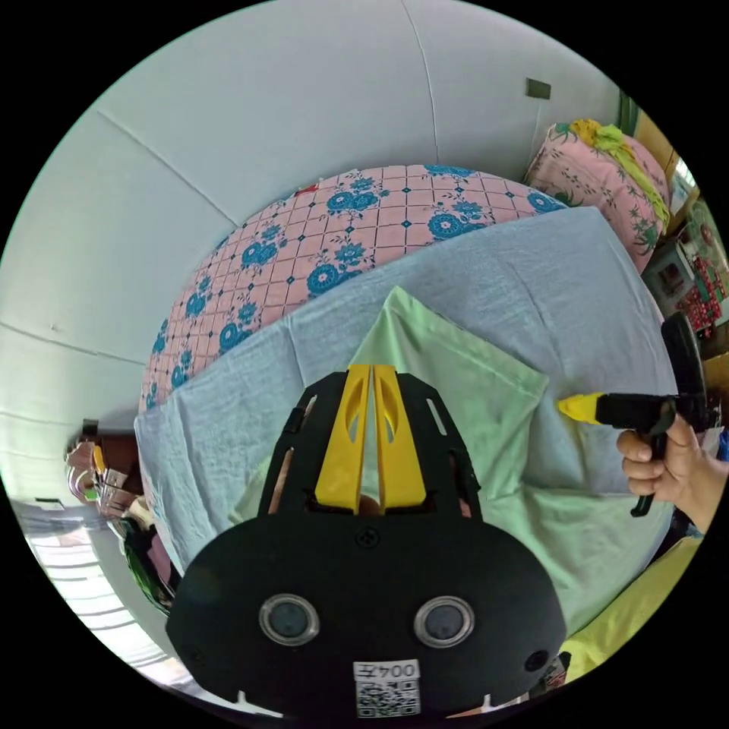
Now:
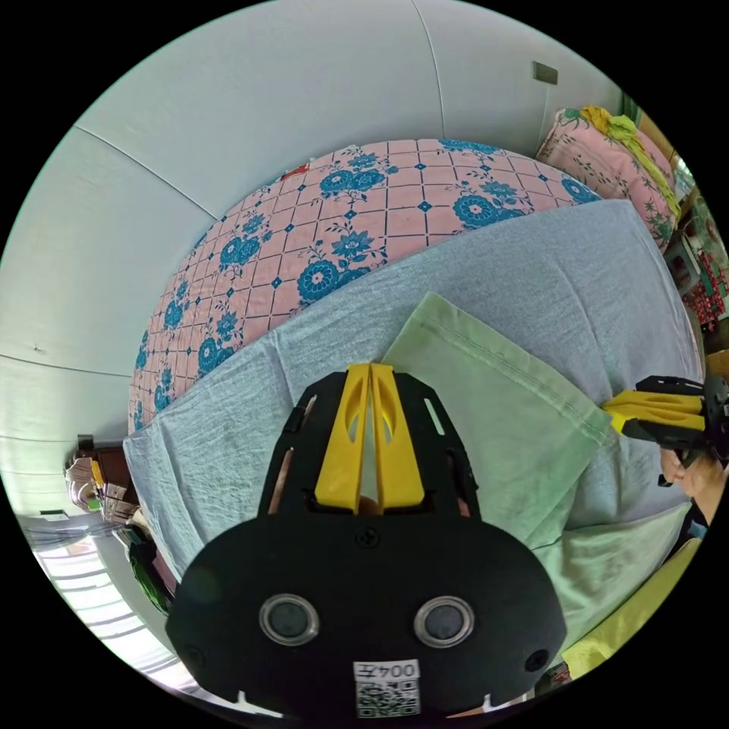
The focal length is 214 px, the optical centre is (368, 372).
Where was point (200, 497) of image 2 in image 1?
[209, 461]
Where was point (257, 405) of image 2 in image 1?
[270, 373]
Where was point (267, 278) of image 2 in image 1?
[283, 276]
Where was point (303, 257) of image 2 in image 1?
[312, 261]
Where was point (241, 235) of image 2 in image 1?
[261, 240]
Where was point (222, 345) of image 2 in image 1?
[242, 328]
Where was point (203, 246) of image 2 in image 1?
[224, 248]
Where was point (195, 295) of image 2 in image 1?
[218, 289]
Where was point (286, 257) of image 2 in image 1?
[298, 260]
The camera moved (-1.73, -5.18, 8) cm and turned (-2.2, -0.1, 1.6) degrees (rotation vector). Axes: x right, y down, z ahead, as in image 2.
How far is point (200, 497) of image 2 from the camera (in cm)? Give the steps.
Same point in image 1: (209, 461)
Lens distortion: too large to triangulate
Depth: about 29.2 cm
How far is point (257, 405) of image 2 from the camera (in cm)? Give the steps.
Same point in image 1: (270, 373)
Lens distortion: too large to triangulate
Depth: about 26.4 cm
